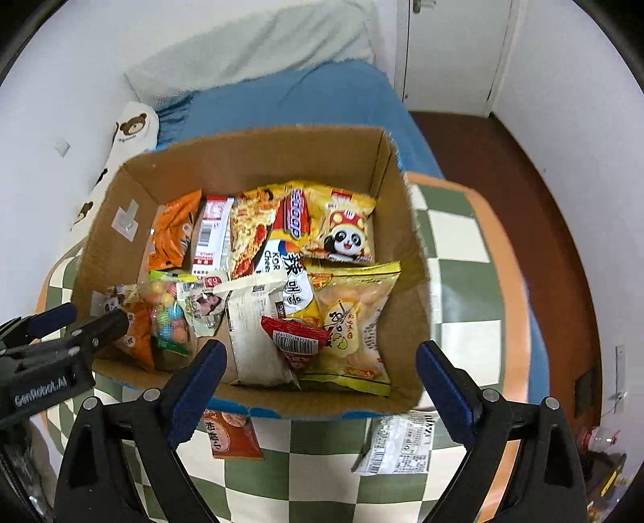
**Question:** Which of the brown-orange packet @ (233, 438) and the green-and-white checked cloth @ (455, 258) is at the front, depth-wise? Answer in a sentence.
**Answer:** Depth-wise, of the brown-orange packet @ (233, 438) and the green-and-white checked cloth @ (455, 258), the nearer is the brown-orange packet.

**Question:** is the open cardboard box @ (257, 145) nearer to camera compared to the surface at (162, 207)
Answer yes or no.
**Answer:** yes

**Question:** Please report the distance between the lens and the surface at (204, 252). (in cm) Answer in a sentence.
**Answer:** In this image, the depth of the surface at (204, 252) is roughly 27.2 centimeters.

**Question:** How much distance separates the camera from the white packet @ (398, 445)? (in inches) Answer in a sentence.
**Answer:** The z-distance from the camera to the white packet @ (398, 445) is 7.8 inches.

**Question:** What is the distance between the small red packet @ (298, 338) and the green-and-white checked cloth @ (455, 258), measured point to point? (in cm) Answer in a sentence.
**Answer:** The small red packet @ (298, 338) and the green-and-white checked cloth @ (455, 258) sit about 20.3 centimeters from each other.

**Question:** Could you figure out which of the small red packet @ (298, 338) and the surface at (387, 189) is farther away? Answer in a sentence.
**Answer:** In this photo, of the small red packet @ (298, 338) and the surface at (387, 189), the more distant one is the surface at (387, 189).

